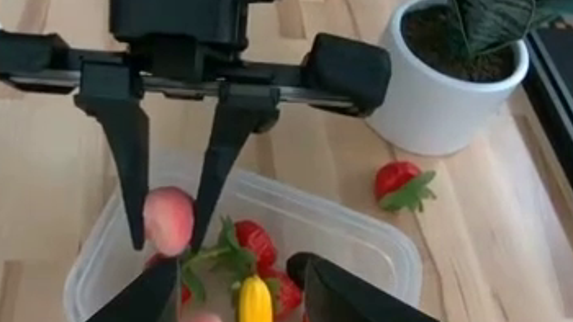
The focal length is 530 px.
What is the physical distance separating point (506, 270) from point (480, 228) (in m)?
0.034

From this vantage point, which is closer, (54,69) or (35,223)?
(54,69)

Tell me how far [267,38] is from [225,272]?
23.1cm

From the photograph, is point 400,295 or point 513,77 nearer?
point 400,295

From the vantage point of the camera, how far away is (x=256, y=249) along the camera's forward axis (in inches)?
12.18

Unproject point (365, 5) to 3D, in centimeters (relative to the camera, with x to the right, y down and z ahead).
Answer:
(7.1, -14.4, 52.3)

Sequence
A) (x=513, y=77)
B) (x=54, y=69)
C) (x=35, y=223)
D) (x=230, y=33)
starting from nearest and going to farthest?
1. (x=230, y=33)
2. (x=54, y=69)
3. (x=35, y=223)
4. (x=513, y=77)

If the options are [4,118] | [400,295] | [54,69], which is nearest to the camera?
[54,69]

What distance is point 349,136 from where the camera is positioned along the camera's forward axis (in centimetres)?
42.2

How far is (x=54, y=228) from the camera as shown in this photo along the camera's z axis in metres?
0.319

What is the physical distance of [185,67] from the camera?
0.215 m

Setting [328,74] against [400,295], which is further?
[400,295]

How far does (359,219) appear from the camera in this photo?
315 millimetres

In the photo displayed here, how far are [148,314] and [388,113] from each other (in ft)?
1.167

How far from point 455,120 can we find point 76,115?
0.886 feet

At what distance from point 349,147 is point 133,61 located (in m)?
0.224

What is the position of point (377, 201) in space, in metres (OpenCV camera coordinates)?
(0.062, 0.029, 0.390)

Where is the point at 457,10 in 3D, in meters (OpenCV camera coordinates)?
(0.108, -0.096, 0.369)

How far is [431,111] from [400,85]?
2.8 centimetres

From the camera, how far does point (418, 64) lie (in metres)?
0.376

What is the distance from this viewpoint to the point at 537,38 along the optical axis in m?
0.512

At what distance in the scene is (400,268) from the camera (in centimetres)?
30.4

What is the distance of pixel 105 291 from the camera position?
27.5 cm
